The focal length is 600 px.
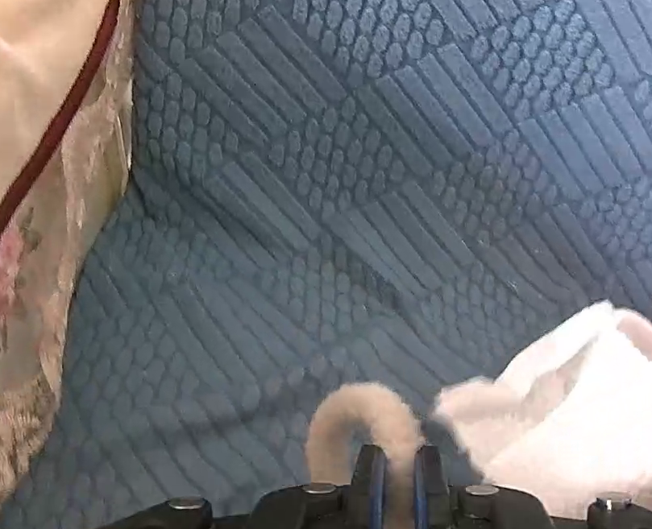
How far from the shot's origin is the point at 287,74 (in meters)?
0.315

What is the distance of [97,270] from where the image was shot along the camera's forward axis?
0.308 metres

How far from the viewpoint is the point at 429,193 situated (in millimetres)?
335

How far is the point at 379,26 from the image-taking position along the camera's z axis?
296 mm

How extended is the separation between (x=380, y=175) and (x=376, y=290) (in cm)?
6.5

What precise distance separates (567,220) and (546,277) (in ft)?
0.123

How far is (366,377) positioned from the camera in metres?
0.286

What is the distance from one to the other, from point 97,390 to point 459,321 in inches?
7.53

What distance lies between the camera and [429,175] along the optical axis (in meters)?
0.333

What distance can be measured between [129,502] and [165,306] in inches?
4.27

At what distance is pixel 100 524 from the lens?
0.210 m

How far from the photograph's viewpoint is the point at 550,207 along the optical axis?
34.0cm

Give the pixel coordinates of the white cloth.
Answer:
[587,411]

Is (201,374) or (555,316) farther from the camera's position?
(555,316)

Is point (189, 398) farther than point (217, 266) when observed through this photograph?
No

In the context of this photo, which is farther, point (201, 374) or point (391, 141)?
point (391, 141)

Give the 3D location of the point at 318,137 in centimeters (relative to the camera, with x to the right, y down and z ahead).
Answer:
(-0.5, -7.1, 33.0)

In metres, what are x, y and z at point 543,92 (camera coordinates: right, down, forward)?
(0.116, -0.096, 0.303)
